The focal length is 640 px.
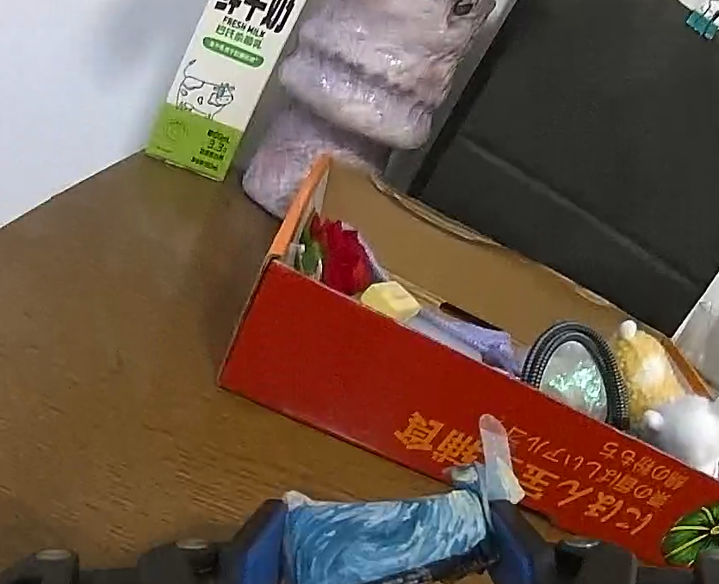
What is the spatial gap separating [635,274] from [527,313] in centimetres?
10.2

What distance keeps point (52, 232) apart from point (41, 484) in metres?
0.189

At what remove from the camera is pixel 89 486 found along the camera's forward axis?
0.700ft

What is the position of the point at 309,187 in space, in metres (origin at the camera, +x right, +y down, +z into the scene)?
(-0.029, -0.061, 0.374)

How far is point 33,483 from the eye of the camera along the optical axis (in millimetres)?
201

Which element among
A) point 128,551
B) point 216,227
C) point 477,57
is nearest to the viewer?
point 128,551

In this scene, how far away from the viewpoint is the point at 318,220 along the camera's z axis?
13.86 inches

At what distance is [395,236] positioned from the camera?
500 mm

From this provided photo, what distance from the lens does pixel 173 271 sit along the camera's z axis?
0.374 m

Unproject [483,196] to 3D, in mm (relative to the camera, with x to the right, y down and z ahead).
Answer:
(98, -77, 504)

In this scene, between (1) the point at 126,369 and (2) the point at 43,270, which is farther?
(2) the point at 43,270

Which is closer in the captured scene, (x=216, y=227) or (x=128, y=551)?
(x=128, y=551)

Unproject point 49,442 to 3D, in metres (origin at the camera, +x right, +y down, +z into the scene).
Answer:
(-0.119, 0.055, 0.221)

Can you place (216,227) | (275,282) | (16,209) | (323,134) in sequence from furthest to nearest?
(16,209) > (323,134) > (216,227) > (275,282)

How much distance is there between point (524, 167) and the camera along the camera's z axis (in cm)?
49.5

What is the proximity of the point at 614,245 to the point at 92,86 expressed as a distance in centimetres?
53.2

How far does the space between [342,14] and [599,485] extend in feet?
1.217

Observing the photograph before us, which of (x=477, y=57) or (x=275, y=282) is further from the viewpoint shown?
(x=477, y=57)

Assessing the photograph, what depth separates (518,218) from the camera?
20.03 inches

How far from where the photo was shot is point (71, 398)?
0.247m

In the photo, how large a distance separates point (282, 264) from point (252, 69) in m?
0.289

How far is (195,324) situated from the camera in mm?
338

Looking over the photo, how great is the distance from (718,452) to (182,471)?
312 mm
